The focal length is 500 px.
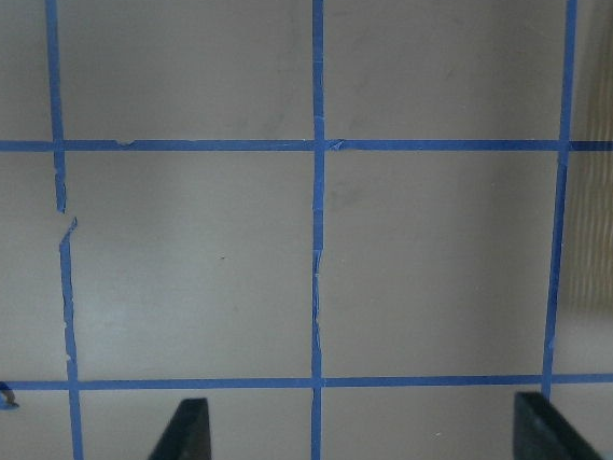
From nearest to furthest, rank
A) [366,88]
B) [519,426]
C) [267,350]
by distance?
[519,426]
[366,88]
[267,350]

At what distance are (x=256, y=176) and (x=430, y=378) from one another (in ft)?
0.889

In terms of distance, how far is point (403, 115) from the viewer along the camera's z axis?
1.551 ft

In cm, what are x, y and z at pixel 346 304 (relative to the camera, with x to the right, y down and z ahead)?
(4.0, 7.4, 50.1)

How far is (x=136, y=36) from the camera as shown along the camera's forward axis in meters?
0.462

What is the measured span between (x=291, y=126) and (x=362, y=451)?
1.124ft

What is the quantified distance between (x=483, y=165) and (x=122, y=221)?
0.353 metres

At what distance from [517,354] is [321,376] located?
20.3 centimetres

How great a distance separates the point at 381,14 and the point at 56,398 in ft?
1.622

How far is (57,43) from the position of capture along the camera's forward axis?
463mm

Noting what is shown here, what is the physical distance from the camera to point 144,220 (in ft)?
1.602

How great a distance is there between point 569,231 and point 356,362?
250 millimetres

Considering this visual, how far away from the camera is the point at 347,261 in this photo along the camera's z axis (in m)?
0.494

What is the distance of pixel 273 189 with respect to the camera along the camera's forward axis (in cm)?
48.3

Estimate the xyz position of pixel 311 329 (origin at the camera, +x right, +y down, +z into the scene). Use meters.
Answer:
(0.005, 0.100, 0.505)

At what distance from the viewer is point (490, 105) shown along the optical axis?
0.471 metres

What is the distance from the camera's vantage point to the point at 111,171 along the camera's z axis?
1.579ft

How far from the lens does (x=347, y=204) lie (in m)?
0.486

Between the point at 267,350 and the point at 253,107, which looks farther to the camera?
the point at 267,350

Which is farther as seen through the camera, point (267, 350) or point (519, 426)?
point (267, 350)

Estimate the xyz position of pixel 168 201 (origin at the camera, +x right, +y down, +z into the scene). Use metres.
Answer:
(-0.132, -0.027, 0.486)

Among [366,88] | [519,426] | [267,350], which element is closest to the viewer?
[519,426]
